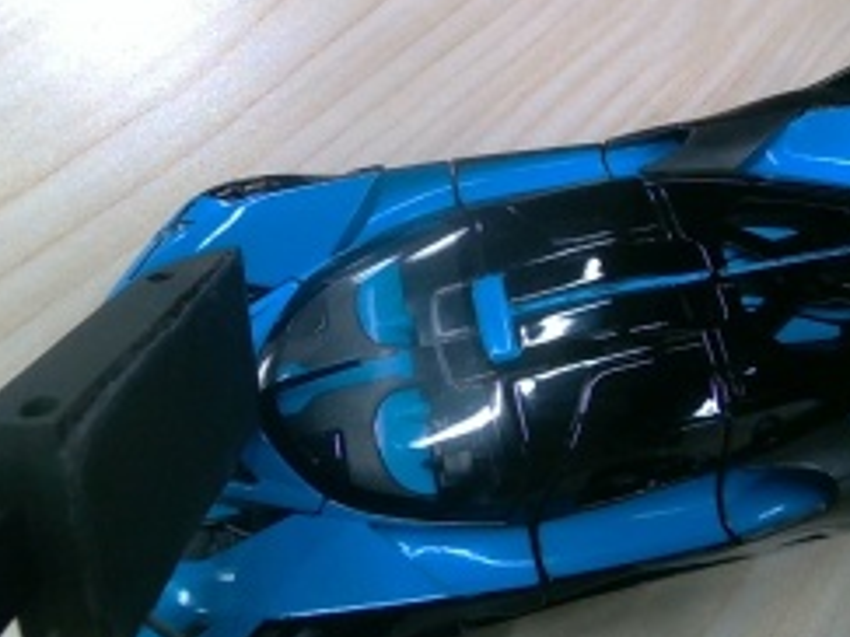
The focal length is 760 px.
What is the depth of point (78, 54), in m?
0.156
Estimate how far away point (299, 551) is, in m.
0.090
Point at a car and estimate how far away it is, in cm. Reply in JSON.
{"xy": [568, 327], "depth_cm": 9.4}
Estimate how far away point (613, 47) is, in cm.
16.4
